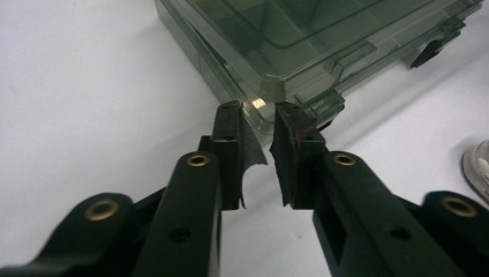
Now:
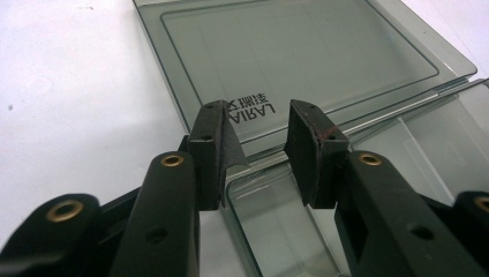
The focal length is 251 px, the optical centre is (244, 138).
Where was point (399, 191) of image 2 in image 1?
on the gripper
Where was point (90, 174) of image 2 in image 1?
[65, 17]
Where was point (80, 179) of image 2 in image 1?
[58, 20]
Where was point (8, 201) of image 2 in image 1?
[11, 35]
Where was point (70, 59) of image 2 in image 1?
out of view
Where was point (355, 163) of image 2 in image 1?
on the gripper
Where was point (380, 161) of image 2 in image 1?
on the gripper
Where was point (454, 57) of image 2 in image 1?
out of view
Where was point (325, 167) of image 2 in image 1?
on the gripper
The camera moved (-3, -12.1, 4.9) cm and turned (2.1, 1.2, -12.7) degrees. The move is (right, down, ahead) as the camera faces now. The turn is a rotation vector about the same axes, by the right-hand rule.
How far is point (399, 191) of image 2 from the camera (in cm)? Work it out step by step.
Match in image 1: it moves with the camera, so can't triangulate
Depth ≈ 6.5 cm
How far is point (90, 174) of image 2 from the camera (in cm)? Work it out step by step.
Match in image 1: (65, 17)
Lens distortion: small
Corrected for the turn = (65, 17) rotated by (-2.1, -1.2, 12.7) degrees = (91, -10)
Parallax in y = -10 − 174 = -184 px
Pixels from centre = -10 − 138 = -148 px
Depth = (focal length × move down − pixels from centre × move ahead) ÷ parallax = (251 × (-12.1) − (-148) × 4.9) ÷ (-184) = (-3037.1 − (-725.2)) ÷ (-184) = -2311.9 ÷ (-184) = 12.6 cm
